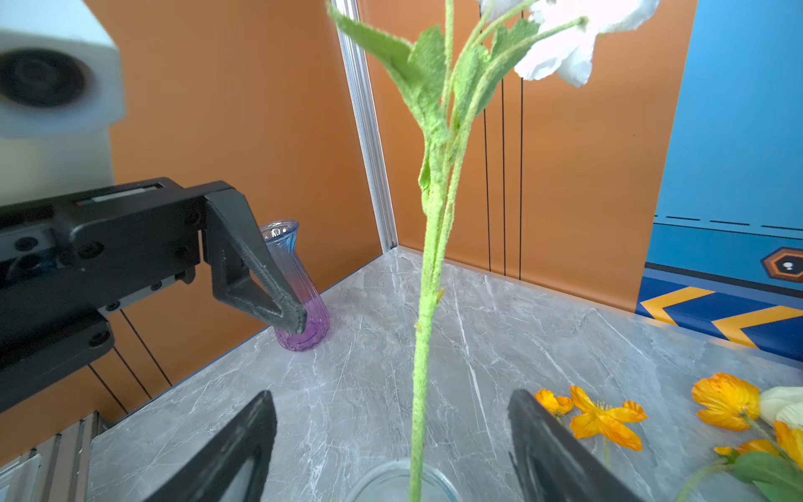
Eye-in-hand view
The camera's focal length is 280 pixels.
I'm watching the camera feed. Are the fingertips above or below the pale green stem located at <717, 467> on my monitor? Above
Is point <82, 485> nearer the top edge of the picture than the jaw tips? No
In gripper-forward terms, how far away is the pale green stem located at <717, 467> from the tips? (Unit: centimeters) 9.4 cm
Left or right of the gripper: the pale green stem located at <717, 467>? Right
